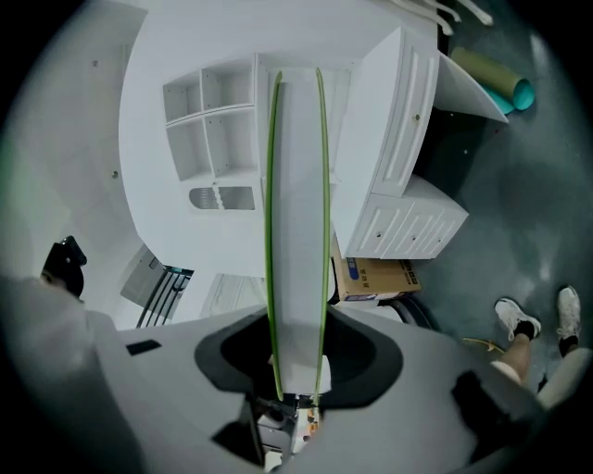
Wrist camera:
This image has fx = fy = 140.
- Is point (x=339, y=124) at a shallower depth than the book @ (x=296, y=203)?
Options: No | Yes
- No
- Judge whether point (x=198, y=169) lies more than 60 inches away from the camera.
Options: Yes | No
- No
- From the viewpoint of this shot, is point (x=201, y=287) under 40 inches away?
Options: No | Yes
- No
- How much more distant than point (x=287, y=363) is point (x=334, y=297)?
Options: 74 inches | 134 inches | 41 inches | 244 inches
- 41 inches
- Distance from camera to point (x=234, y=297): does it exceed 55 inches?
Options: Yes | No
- Yes
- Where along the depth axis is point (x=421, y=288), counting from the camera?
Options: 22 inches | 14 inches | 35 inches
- 35 inches
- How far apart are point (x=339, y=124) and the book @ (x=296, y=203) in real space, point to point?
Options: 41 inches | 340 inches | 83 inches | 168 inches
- 41 inches
